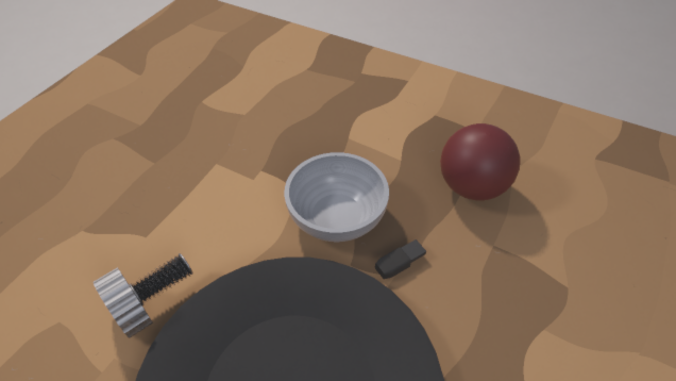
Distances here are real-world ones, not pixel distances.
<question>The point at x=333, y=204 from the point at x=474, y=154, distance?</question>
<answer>~128 millimeters</answer>
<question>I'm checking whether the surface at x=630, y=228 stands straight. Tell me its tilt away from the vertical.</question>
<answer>~90°</answer>
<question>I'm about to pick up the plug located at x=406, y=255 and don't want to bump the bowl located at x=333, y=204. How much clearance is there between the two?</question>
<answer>~23 millimeters</answer>
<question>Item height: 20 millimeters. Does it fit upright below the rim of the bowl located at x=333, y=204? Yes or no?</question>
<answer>yes</answer>
